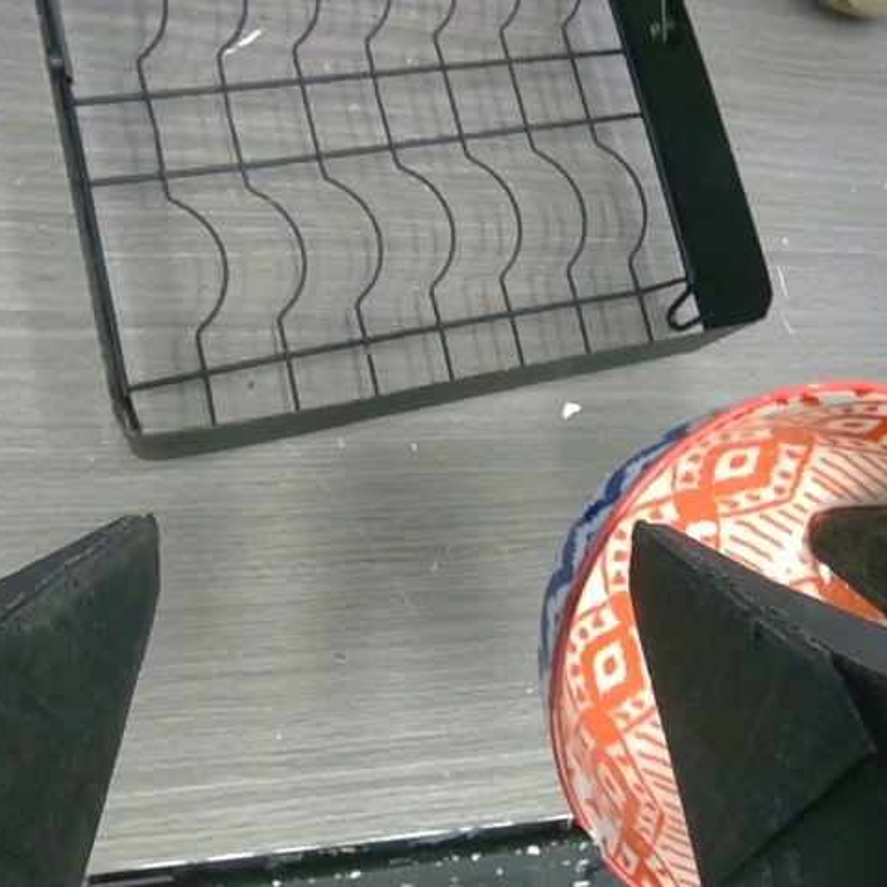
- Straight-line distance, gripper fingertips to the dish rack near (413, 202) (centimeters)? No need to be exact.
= 28
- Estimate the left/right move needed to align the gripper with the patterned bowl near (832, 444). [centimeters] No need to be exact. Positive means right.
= +10
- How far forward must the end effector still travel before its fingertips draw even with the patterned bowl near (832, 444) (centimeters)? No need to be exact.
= 4
